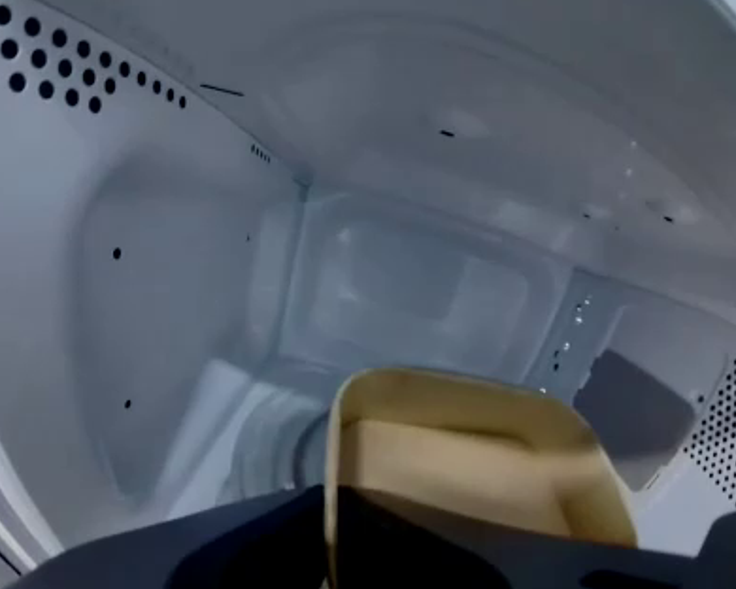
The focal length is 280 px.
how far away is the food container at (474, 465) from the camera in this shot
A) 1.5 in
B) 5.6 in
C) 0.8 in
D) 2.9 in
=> B) 5.6 in
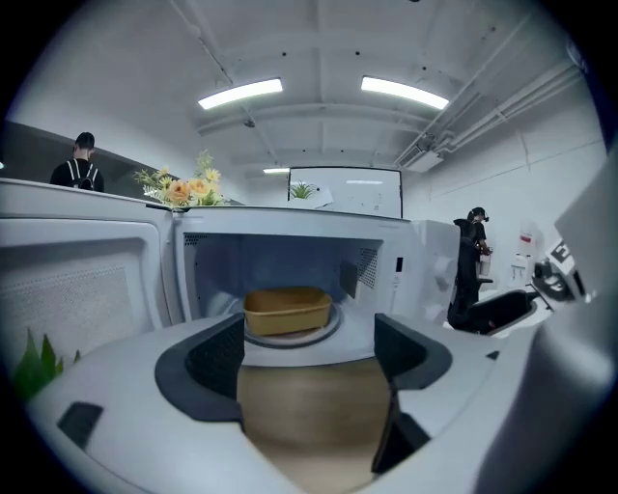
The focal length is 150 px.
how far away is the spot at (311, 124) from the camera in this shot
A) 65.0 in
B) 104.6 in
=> B) 104.6 in
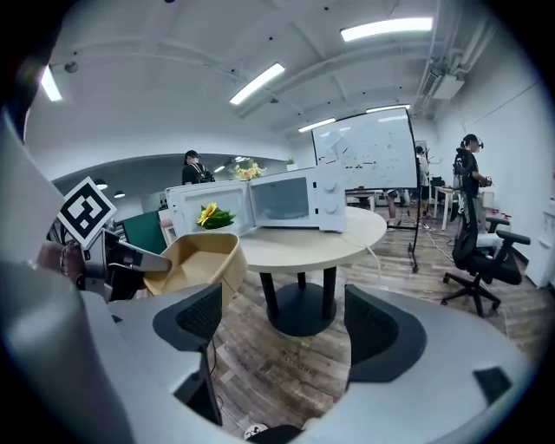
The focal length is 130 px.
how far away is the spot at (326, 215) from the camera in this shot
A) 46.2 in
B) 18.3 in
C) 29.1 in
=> B) 18.3 in
